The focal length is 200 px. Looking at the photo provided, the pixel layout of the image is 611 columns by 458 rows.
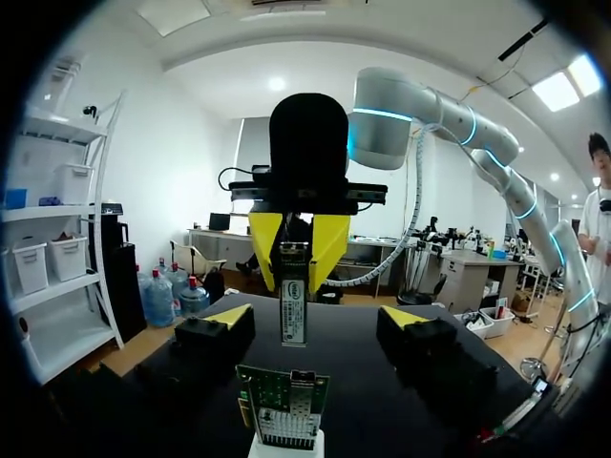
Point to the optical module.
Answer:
(293,309)

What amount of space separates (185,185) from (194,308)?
173.3cm

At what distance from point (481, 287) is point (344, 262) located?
177.5 cm

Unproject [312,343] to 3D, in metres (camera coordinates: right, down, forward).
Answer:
(-0.005, 0.223, 0.362)

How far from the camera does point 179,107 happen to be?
1.661m

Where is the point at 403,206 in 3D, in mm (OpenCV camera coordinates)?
(1312, -399, 2770)

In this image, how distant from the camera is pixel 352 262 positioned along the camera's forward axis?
2650 millimetres

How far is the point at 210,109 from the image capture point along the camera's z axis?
91.15 inches

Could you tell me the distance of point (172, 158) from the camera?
1.826 metres

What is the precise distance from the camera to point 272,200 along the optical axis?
0.167m

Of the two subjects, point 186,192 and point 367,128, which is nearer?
point 367,128

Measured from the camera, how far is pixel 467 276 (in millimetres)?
1441

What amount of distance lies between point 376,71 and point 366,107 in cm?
6.9

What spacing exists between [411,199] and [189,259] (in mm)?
2981

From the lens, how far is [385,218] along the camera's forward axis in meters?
2.808

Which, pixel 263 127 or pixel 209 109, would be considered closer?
pixel 209 109

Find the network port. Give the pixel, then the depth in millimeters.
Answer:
(299,380), 102 millimeters

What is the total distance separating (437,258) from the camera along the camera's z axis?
71.48 inches

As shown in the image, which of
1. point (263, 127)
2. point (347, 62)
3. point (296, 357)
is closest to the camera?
point (296, 357)
